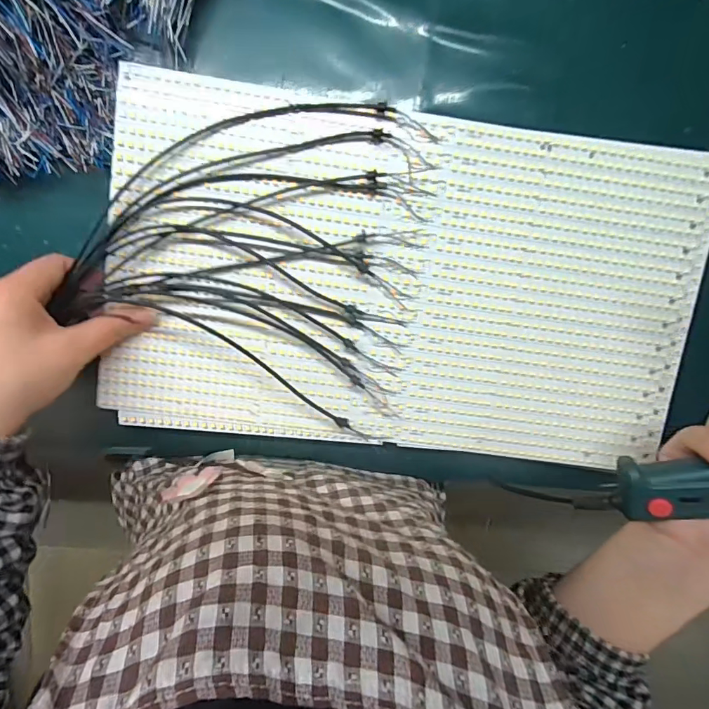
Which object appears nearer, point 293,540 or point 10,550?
point 293,540

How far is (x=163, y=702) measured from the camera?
0.476 feet

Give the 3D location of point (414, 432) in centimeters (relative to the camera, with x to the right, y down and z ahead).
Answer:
(4.4, 6.1, 35.0)

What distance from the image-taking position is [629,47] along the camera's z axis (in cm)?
35.7

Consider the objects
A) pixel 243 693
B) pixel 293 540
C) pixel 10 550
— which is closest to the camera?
pixel 243 693

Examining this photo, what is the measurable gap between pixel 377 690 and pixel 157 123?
1.115 ft

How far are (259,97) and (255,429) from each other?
9.18 inches

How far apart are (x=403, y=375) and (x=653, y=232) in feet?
0.68

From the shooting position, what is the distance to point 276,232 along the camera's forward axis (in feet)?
1.02

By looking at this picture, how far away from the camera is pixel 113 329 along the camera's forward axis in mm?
280

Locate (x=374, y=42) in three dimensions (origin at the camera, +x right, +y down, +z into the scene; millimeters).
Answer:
(11, -221, 327)

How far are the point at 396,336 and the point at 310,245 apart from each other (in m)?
0.09

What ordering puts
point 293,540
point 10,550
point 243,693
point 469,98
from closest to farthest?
point 243,693 → point 293,540 → point 10,550 → point 469,98

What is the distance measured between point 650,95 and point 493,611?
37.7 centimetres

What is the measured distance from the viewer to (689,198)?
0.35 meters

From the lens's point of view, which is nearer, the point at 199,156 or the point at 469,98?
the point at 199,156

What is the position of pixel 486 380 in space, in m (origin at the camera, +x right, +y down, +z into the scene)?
(0.098, 0.020, 0.352)

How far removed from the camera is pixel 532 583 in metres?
0.38

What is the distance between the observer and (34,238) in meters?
0.30

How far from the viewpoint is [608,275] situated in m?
0.35

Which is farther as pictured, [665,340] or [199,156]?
[665,340]

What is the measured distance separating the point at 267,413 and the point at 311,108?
0.21 metres

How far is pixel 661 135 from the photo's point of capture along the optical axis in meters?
0.37
